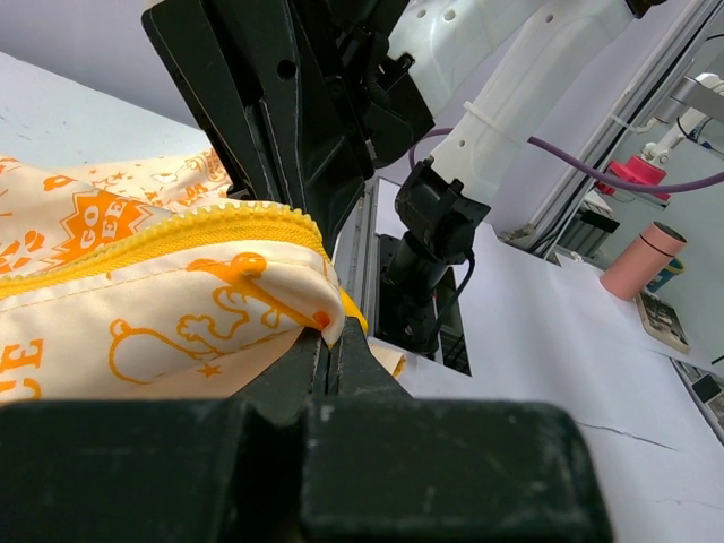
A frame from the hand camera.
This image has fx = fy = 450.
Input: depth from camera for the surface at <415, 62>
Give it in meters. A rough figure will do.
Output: 0.30 m
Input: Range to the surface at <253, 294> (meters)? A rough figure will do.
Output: 0.10 m
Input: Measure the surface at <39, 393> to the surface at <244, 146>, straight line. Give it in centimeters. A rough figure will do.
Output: 11 cm
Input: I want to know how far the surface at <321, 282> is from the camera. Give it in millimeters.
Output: 105 mm
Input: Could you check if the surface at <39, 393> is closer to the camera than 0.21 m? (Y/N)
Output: Y
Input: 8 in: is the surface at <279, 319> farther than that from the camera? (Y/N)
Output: N
